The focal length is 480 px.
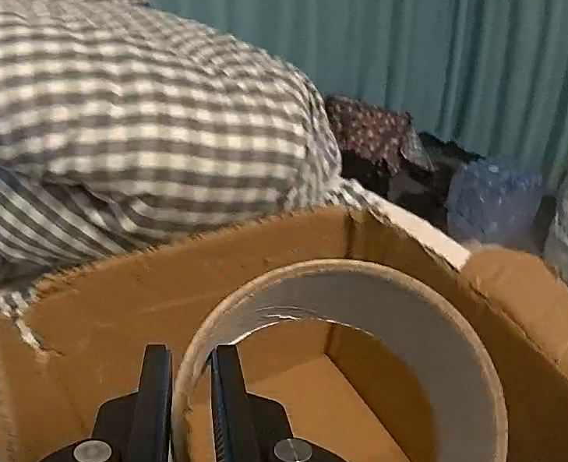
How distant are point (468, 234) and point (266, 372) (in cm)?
148.3

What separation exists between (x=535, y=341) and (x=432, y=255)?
0.281 ft

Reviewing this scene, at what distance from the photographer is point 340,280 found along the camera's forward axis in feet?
0.432

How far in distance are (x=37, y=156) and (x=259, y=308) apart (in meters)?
0.222

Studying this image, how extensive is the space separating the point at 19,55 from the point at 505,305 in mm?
339

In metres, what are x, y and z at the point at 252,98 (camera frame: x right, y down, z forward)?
(-0.022, -0.099, 0.350)

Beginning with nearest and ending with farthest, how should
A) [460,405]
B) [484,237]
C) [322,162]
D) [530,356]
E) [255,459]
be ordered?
[255,459] < [460,405] < [530,356] < [322,162] < [484,237]

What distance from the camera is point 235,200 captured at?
1.098ft

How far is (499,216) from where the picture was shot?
1.622 meters

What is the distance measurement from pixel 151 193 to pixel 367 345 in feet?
0.639

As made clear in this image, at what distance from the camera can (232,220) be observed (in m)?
0.341

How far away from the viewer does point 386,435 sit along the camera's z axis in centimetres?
34.3

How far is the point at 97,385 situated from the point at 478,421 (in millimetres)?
259

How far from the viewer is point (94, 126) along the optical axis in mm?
281

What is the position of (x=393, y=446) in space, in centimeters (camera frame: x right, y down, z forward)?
(8.9, 16.0, 33.5)

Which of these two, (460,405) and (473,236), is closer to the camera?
(460,405)

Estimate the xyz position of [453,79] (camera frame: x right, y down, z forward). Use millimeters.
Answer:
(846, -720, 2156)

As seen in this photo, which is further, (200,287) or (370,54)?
(370,54)

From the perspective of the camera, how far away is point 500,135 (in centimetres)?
209.7

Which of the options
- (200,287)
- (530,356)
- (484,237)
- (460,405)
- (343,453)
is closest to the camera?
(460,405)

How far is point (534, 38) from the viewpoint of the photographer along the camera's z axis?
1.771 meters

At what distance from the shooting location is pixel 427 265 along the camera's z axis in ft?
0.954

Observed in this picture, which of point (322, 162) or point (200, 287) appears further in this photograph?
point (322, 162)
